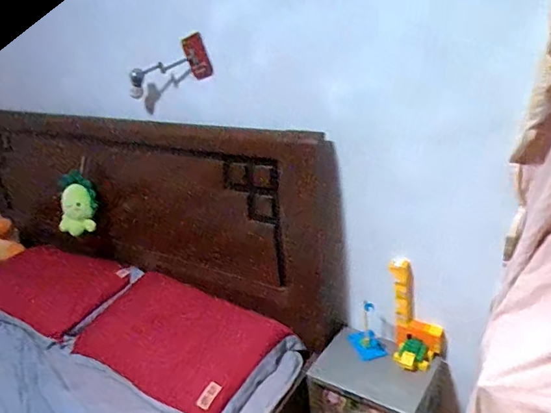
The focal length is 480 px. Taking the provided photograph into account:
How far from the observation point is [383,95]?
1402mm

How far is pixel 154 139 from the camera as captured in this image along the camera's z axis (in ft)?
3.601

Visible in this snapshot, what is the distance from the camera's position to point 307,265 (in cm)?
148.8

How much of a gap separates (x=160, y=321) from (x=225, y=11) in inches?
40.30

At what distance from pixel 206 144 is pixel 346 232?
1.724ft

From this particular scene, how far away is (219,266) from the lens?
1.447m

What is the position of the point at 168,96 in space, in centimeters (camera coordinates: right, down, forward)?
(-36.2, -37.3, 161.6)

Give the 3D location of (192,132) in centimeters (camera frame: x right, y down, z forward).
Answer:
(-20.1, -18.0, 114.9)

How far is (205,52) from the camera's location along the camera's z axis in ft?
4.826

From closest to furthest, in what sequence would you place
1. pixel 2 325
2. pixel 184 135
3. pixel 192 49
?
pixel 184 135 → pixel 192 49 → pixel 2 325

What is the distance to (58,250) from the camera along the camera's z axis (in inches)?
66.65

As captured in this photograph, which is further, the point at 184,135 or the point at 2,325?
the point at 2,325

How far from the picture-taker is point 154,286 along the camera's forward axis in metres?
1.536

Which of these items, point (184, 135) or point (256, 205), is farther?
point (256, 205)

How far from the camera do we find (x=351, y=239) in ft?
4.770

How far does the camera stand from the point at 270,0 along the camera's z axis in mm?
1485

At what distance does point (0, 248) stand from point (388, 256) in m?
1.436

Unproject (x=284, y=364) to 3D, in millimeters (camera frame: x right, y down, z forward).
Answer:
(26, 465, 1399)

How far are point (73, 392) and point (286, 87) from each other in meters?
1.116

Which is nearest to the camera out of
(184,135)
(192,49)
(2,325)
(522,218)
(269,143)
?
(522,218)

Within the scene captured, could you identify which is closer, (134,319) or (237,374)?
(237,374)

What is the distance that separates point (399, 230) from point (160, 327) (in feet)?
2.717

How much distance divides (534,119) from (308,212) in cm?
66.6
